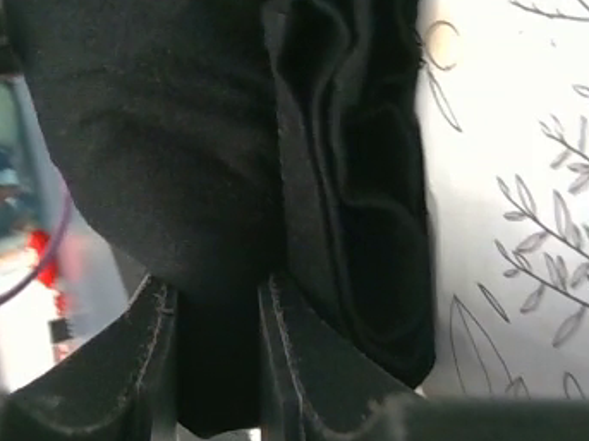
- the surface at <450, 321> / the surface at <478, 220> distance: 1 in
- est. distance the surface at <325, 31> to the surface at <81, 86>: 2 in
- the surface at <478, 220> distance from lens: 4 in
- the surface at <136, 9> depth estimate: 5 in
